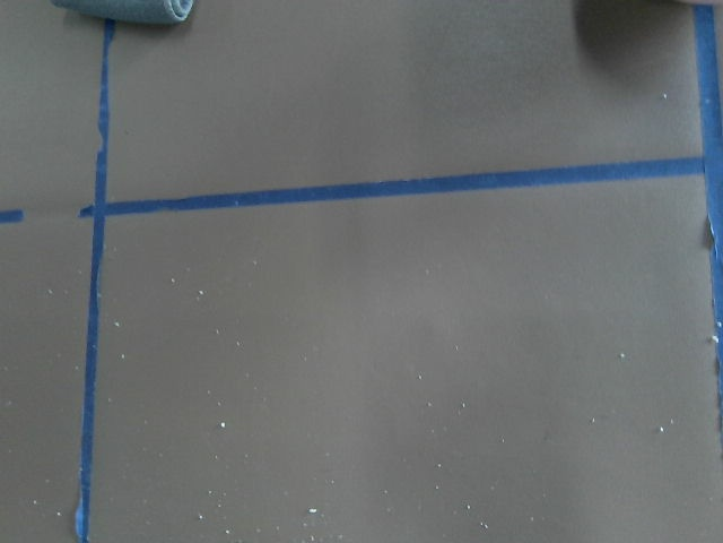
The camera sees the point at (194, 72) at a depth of 14.8 inches.
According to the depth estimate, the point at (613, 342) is 11.4 inches from the camera.
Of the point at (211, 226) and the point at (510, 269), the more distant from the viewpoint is the point at (211, 226).
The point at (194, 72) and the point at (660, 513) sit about 15.8 inches from each other.
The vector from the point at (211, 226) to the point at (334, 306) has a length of 4.2 inches.
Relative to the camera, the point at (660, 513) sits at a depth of 10.9 inches.
